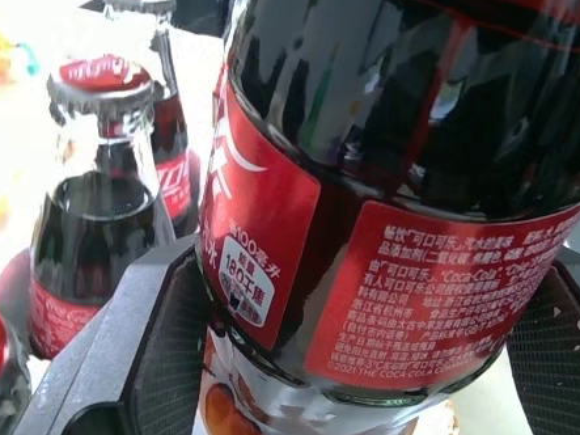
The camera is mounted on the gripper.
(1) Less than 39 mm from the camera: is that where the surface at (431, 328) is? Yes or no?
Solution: no
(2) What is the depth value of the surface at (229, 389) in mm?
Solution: The camera's distance to the surface at (229, 389) comes out to 91 mm.
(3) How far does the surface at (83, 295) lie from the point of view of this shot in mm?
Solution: The surface at (83, 295) appears at a camera distance of 166 mm.
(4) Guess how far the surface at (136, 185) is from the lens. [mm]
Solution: The surface at (136, 185) has a depth from the camera of 165 mm.
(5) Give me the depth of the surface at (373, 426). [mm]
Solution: The depth of the surface at (373, 426) is 80 mm.
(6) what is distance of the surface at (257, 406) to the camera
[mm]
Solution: Measured from the camera, the surface at (257, 406) is 86 mm away.
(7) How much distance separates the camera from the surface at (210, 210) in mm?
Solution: Along the camera's viewing axis, the surface at (210, 210) is 74 mm out.
